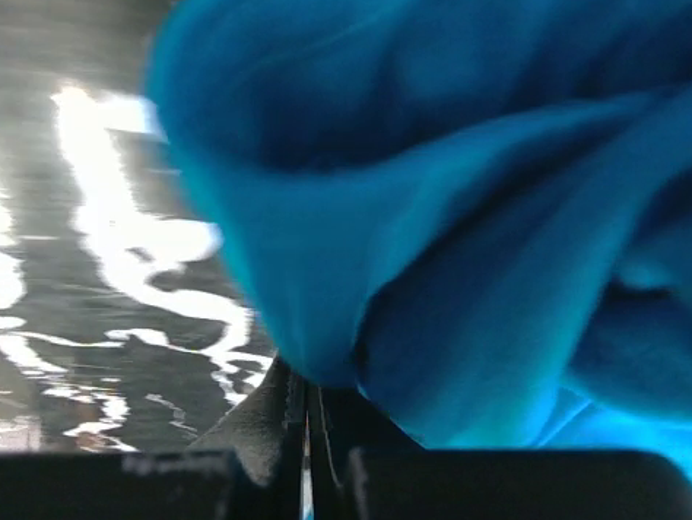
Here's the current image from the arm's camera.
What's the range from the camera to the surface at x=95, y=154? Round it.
Approximately 8 centimetres.

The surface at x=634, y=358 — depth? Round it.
Approximately 10 centimetres.

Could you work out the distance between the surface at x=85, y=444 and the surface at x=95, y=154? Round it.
Approximately 18 centimetres.

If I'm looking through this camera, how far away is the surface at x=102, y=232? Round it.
Approximately 9 centimetres.

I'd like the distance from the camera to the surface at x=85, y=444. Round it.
Approximately 22 centimetres.

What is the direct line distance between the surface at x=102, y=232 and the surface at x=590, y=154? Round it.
Approximately 8 centimetres.

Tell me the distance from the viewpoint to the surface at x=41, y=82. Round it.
Approximately 7 centimetres.

